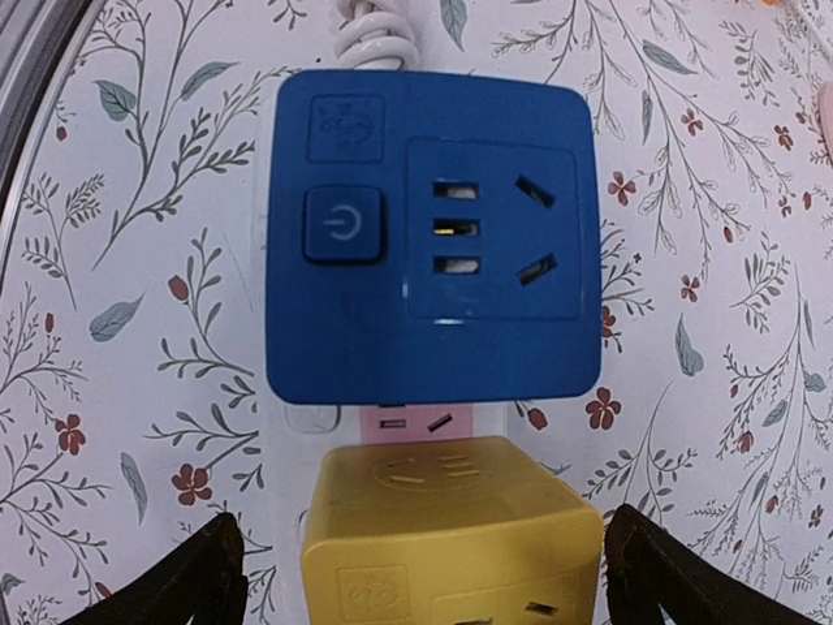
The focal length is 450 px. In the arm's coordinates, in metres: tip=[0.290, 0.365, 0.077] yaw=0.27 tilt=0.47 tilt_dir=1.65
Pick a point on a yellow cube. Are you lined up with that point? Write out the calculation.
Yellow cube: at (449, 533)
Spot straight below the gripper: (423, 538)
Gap right in the picture ≈ 0.003 m
Gap up in the picture ≈ 0.013 m
Picture right, in the arm's axes = (cos(yaw), sin(yaw)) = (cos(0.27), sin(0.27)) = (0.964, 0.267)
Picture up, in the arm's axes = (-sin(yaw), cos(yaw)) = (-0.267, 0.964)
Move = gap right × picture right + gap up × picture up = 0.003 × (0.964, 0.267) + 0.013 × (-0.267, 0.964) = (-0.001, 0.013) m
Goal = tip + move = (0.290, 0.365) + (-0.001, 0.013) = (0.289, 0.378) m
Length of the move = √((-0.001)² + 0.013²) = 0.013 m
Lined up (within 0.02 m)? 0.013 < 0.02, so yes
